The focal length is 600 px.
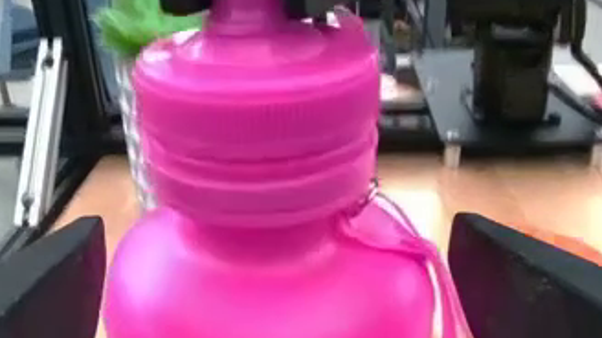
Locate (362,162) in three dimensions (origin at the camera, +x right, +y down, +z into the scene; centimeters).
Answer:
(1.1, -0.1, 10.9)

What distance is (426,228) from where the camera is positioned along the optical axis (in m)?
0.41

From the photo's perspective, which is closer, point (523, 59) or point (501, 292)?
point (501, 292)

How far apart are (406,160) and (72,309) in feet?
1.38

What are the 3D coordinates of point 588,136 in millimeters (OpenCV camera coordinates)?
(212, -25, 472)

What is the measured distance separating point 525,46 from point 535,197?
0.12 meters

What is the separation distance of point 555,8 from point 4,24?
6.598 feet

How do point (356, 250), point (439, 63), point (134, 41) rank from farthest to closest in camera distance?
point (439, 63)
point (134, 41)
point (356, 250)

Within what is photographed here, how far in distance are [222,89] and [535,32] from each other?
1.386 ft

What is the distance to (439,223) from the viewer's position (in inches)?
16.31

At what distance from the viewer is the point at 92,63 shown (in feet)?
1.56

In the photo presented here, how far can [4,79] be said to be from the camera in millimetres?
1982

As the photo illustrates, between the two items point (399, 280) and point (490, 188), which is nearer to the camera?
point (399, 280)

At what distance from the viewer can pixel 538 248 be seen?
0.09 meters

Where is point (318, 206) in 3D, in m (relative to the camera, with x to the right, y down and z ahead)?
(0.003, 0.006, 0.105)

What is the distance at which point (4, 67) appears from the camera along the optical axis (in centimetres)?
193.8

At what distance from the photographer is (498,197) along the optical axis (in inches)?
17.32

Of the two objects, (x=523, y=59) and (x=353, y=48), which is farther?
(x=523, y=59)

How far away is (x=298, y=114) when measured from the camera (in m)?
0.10

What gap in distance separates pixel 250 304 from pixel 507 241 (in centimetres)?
4.4

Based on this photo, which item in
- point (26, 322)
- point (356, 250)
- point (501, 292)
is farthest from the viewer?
point (356, 250)

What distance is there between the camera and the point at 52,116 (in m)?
0.45

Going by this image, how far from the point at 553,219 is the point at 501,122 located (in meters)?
0.11
